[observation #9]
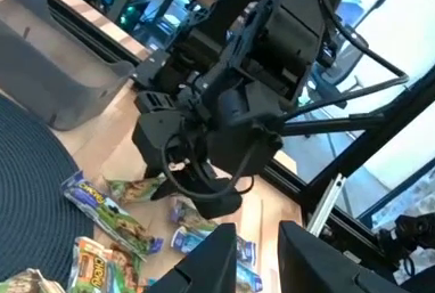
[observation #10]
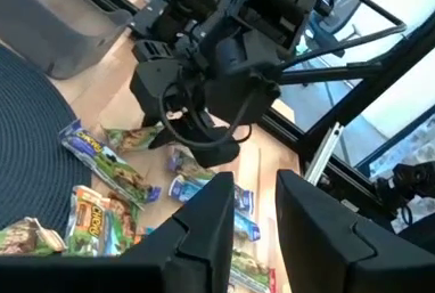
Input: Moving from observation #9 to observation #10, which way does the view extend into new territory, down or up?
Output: Down.
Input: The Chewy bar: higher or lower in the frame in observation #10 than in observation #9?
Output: Higher.
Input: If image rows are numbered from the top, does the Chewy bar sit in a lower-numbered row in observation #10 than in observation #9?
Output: Yes.
